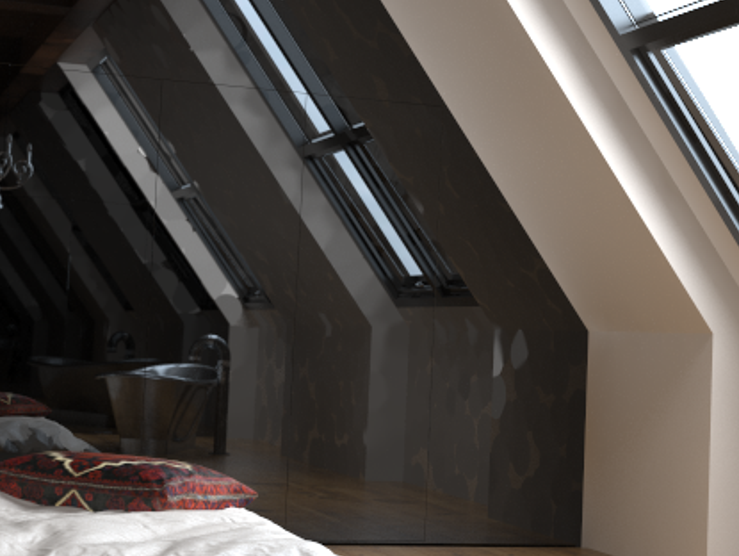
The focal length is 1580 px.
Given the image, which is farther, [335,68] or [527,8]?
[335,68]

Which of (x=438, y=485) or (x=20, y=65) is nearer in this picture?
(x=20, y=65)

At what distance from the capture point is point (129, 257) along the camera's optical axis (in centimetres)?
679

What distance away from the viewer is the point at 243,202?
697 cm

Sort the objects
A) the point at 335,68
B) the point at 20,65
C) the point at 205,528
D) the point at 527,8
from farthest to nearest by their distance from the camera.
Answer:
the point at 335,68, the point at 20,65, the point at 527,8, the point at 205,528

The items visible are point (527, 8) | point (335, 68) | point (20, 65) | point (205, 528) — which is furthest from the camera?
point (335, 68)

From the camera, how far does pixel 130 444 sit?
678 centimetres

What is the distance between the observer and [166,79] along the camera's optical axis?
6.87 meters

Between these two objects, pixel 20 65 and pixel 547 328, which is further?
pixel 547 328

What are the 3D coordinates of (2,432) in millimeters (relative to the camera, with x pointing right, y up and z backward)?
(-1535, -643, -6602)

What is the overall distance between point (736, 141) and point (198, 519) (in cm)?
281

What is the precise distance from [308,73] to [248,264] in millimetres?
906

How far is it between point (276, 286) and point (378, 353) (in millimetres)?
565

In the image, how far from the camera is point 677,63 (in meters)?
6.02

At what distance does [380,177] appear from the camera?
7.18m

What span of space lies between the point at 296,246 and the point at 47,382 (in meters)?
1.25

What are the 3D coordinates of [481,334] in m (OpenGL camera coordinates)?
(0.52, -0.26, -7.33)

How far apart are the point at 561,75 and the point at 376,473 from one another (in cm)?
203

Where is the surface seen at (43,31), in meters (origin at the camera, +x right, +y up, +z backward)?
(-1.40, 1.06, -6.69)

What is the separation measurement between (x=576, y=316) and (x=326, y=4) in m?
1.87

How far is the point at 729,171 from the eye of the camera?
6.16 meters

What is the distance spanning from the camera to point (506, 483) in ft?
24.1

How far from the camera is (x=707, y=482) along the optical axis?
646cm
